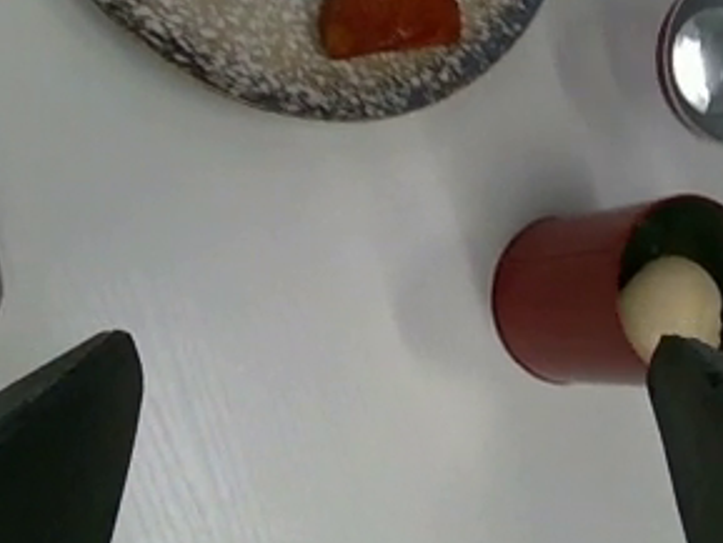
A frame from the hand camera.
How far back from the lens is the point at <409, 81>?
459 millimeters
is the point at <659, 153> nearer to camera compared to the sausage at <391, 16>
No
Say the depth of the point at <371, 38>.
437 millimeters
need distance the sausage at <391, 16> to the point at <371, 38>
16 millimeters
